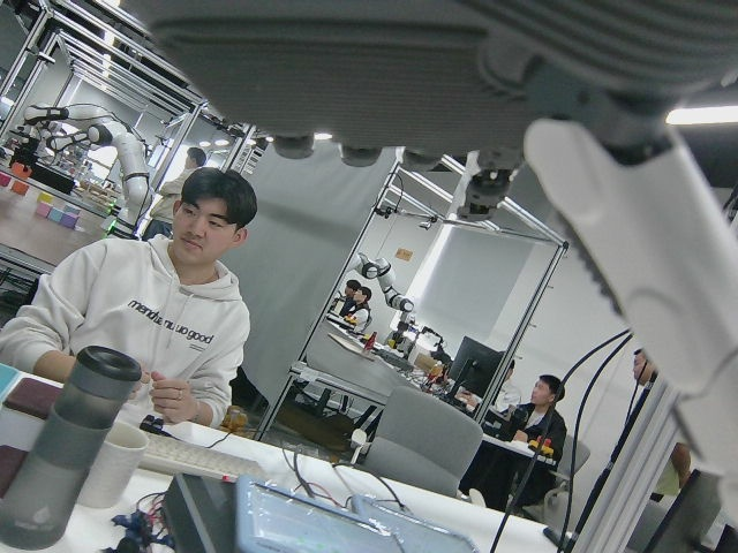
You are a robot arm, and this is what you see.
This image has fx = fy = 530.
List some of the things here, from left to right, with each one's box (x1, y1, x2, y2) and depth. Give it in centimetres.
gray water bottle: [0, 346, 141, 550]; 60.7 cm
dark red notebook: [0, 445, 28, 498]; 63.6 cm
dark red notebook: [3, 378, 62, 419]; 66.3 cm
white mug: [77, 421, 149, 508]; 73.1 cm
white keyboard: [140, 433, 266, 480]; 93.2 cm
clear blue plastic case: [235, 476, 405, 553]; 73.8 cm
gray office chair: [362, 387, 482, 497]; 230.8 cm

